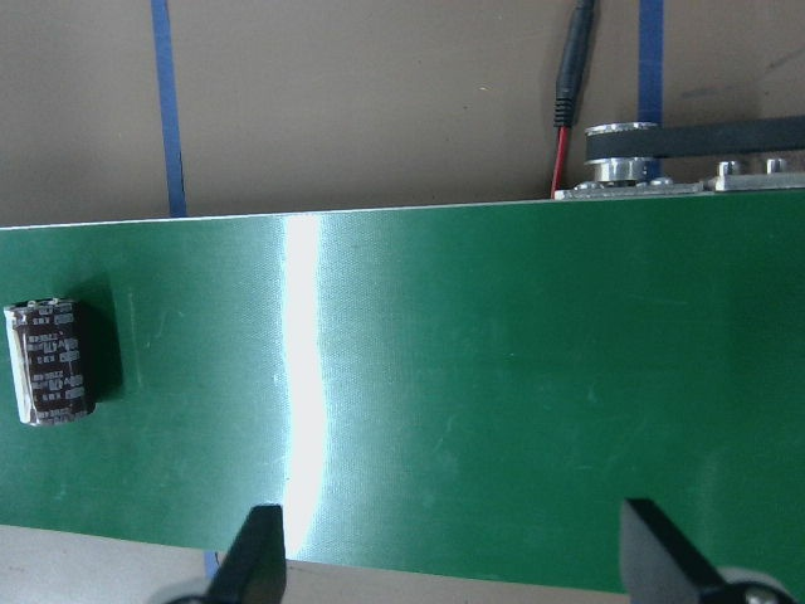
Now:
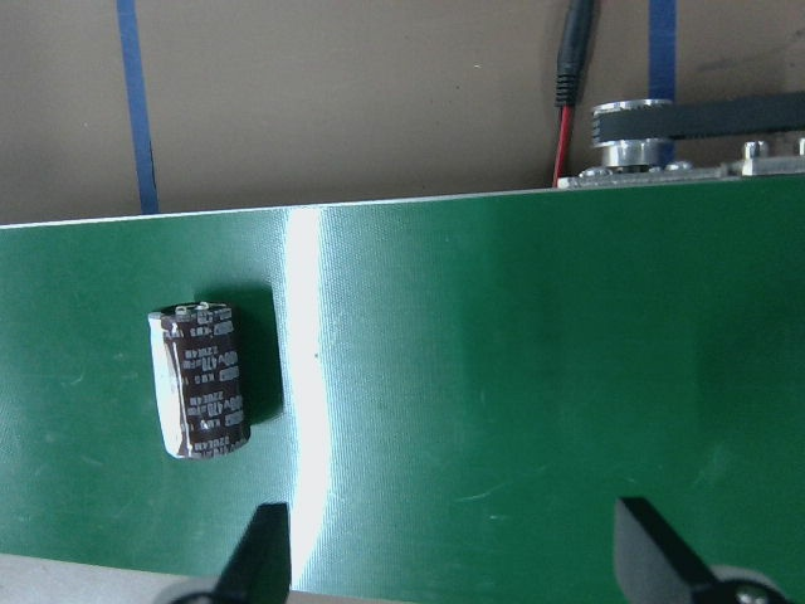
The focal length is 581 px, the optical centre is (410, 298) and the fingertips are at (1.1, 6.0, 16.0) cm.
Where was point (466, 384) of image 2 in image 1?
[461, 374]
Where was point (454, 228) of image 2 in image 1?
[458, 233]
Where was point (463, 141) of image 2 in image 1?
[469, 156]
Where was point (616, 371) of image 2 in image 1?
[608, 366]
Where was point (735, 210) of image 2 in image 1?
[711, 221]
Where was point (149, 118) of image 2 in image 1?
[179, 130]
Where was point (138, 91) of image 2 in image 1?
[171, 105]
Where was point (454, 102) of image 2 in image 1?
[462, 121]
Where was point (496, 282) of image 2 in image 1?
[492, 283]
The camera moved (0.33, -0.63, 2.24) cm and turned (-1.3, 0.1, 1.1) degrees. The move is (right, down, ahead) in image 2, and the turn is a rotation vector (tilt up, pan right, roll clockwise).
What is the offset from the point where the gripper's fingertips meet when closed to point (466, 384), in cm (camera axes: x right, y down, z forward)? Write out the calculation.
Same point in image 1: (461, 374)
Lens distortion: small
Corrected for the turn = (461, 374) rotated by (1.3, -0.1, -1.1) degrees = (461, 360)
Parallax in y = 360 - 384 = -24 px
Pixels from centre = 360 - 298 = 62 px
Depth = (focal length · move down - pixels from centre · move ahead) / parallax = (581 · (-0.63) - 62 · 2.24) / (-24) = (-366.03 - 138.88) / (-24) = -504.91 / (-24) = 21.0 cm
Right of the camera = (x - centre x) · depth / focal length = (466 - 410) · 21.0 / 581 = 2.0 cm
Down from the camera = (y - centre y) · depth / focal length = (384 - 298) · 21.0 / 581 = 3.1 cm
Offset = (right, down, depth) - fingertips = (2.0, 3.1, 21.0) - (1.1, 6.0, 16.0) = (0.9, -2.9, 5.0) cm
Between the fingers? no
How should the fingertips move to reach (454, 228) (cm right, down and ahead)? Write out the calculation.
Same point in image 1: (458, 233)
Lens distortion: small
Corrected for the turn = (458, 233) rotated by (1.3, -0.1, -1.1) degrees = (456, 219)
Parallax in y = 219 - 228 = -9 px, too small to triangulate
Estimated depth ≈ 19.6 cm
Right of the camera = (x - centre x) · depth / focal length = (454 - 410) · 19.6 / 581 = 1.5 cm
Down from the camera = (y - centre y) · depth / focal length = (228 - 298) · 19.6 / 581 = -2.4 cm
Offset = (right, down, depth) - fingertips = (1.5, -2.4, 19.6) - (1.1, 6.0, 16.0) = (0.4, -8.4, 3.6) cm
Between the fingers? no
